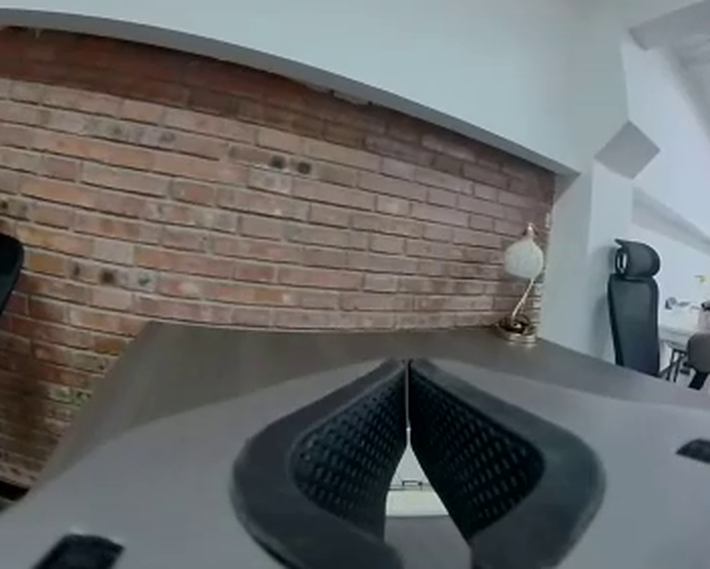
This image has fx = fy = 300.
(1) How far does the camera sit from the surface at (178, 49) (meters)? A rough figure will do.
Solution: Roughly 0.56 meters.
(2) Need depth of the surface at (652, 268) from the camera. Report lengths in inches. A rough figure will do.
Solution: About 38 inches from the camera.
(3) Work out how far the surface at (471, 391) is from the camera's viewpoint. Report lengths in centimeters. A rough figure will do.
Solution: Roughly 9 centimeters from the viewpoint.
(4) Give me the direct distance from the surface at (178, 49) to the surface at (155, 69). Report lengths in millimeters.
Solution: Estimated: 85 millimeters.
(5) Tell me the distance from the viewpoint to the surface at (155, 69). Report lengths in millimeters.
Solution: Close to 593 millimeters.
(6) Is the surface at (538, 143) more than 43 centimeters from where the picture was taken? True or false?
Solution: true
